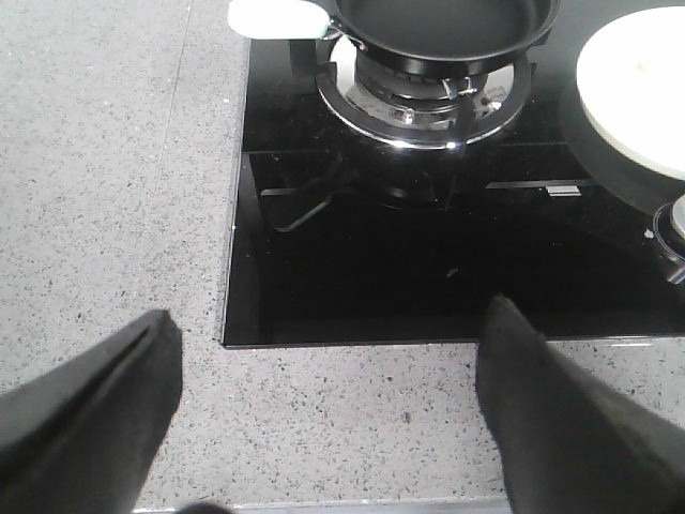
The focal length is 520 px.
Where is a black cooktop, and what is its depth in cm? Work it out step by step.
Position in the image: (408, 240)
Edges: (239, 179), (635, 167)
Size in pixels = √((635 - 239)² + (179 - 167)²) = 396 px
Physical size ≈ 29.6 cm
Depth = focal length × physical size / size in pixels = 520 × 29.6 / 396 = 38.9 cm
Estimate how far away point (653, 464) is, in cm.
6.5
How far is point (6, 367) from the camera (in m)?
0.316
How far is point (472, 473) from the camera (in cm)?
28.3
